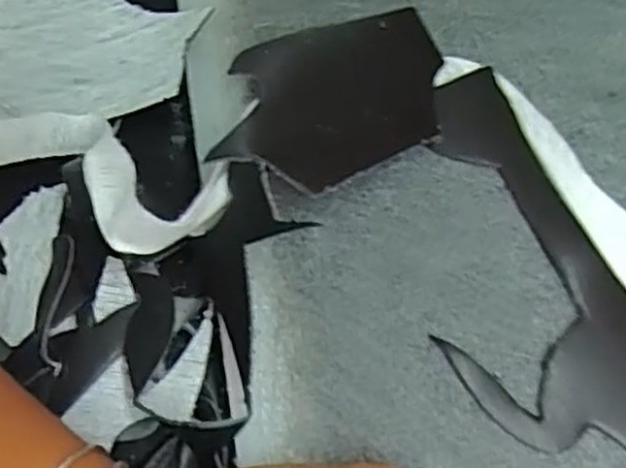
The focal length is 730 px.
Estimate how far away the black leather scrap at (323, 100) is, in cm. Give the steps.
Edges: (205, 158), (433, 93)
Real size ≈ 11.4 cm
Size in pixels = sqrt((433 - 205)^2 + (158 - 93)^2) = 237 px
Distance from the camera = focal length * real size / size in pixels = 730 * 11.4 / 237 = 35.1 cm
